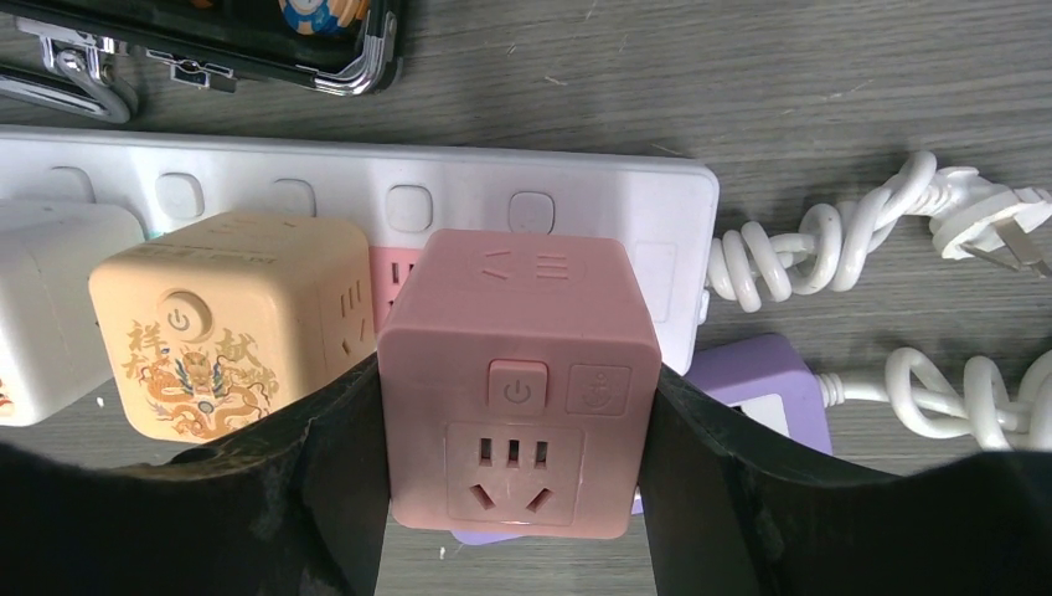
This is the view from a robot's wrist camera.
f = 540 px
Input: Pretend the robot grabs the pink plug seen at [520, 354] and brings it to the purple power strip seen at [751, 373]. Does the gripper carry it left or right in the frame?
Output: Right.
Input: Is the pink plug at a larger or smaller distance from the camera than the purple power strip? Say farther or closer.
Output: Closer.
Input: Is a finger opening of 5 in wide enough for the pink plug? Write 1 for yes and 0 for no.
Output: 1
